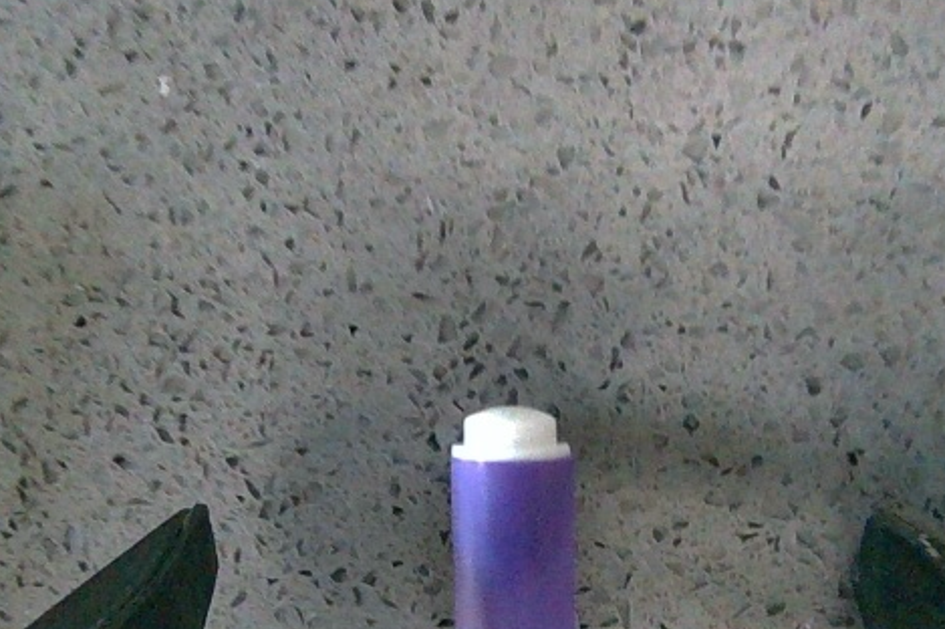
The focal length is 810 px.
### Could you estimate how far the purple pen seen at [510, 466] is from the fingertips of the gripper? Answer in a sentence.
The purple pen seen at [510, 466] lies roughly 10 millimetres from the fingertips.

